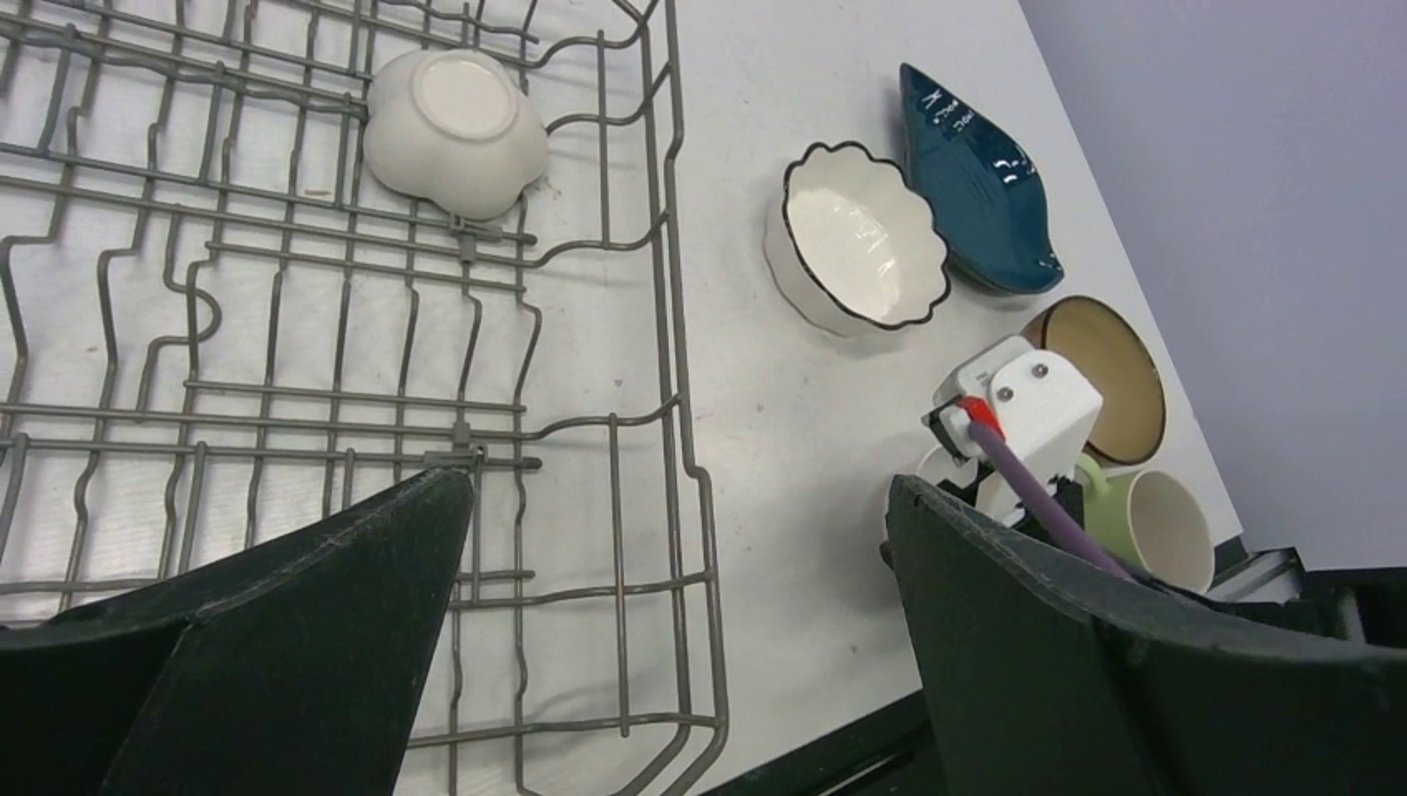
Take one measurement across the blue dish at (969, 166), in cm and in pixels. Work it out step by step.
Actual size ≈ 21.1 cm
Edge pixels: (911, 66), (1037, 292)
Size in the image = √((1037 − 911)² + (292 − 66)²) = 259 px
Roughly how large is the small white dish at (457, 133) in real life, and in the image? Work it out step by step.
Actual size ≈ 8.2 cm
Edge pixels: (429, 198), (486, 55)
Size in the image = √((486 − 429)² + (198 − 55)²) = 154 px
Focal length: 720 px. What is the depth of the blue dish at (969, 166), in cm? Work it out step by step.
Depth = focal length × actual size ÷ size in the image = 720 × 21.1 ÷ 259 = 58.7 cm
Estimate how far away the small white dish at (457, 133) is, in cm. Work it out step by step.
Depth = focal length × actual size ÷ size in the image = 720 × 8.2 ÷ 154 = 38.3 cm
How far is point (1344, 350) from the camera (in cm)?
61.8
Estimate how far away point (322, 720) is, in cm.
9.4
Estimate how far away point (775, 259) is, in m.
0.476
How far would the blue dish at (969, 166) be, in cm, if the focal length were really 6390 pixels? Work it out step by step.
Depth = focal length × actual size ÷ size in the image = 6390 × 21.1 ÷ 259 = 520.6 cm
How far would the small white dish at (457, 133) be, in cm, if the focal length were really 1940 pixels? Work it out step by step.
Depth = focal length × actual size ÷ size in the image = 1940 × 8.2 ÷ 154 = 103.3 cm
